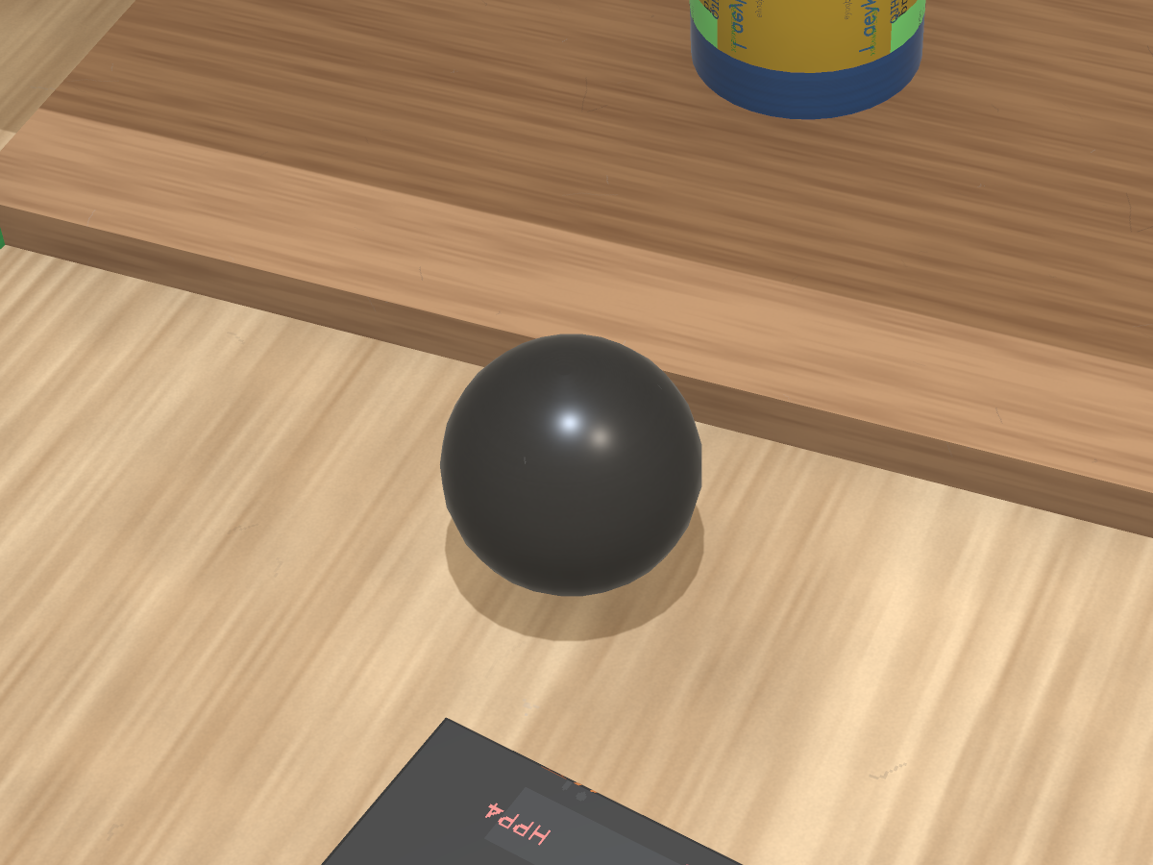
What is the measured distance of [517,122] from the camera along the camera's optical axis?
64.5cm

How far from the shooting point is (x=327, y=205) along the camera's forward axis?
2.050 feet

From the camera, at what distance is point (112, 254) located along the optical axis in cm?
62.7

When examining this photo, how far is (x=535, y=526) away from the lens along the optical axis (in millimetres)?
511

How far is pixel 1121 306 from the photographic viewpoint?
584 mm

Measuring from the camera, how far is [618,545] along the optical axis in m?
0.515

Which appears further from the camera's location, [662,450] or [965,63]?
[965,63]

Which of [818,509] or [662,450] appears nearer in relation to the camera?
[662,450]

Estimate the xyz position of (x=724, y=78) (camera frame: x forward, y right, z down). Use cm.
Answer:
(64.3, 3.9, -9.2)

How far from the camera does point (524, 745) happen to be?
1.701ft

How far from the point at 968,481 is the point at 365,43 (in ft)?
0.713

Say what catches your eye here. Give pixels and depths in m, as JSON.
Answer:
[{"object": "ball", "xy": [571, 465], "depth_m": 0.507}]

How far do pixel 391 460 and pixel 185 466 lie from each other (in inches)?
1.91

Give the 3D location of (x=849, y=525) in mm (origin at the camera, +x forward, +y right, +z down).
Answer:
(558, 62, 21)

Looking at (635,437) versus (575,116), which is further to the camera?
(575,116)

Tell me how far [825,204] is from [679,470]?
0.404 ft

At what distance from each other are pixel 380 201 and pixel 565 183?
4.7 centimetres

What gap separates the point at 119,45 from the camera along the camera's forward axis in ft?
2.223
